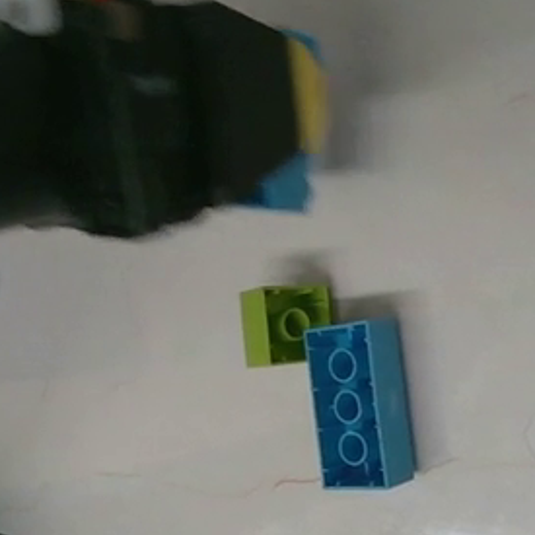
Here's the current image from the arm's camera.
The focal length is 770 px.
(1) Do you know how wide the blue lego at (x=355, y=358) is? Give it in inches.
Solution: Approx. 1.5 inches.
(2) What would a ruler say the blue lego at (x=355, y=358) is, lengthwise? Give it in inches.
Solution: Approx. 2.5 inches.
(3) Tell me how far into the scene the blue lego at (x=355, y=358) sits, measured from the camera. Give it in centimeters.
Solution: Approx. 29.3 centimeters.
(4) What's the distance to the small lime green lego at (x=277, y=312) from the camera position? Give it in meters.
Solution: Approx. 0.310 meters.
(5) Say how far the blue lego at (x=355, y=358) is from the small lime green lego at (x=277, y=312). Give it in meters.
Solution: Approx. 0.040 meters.
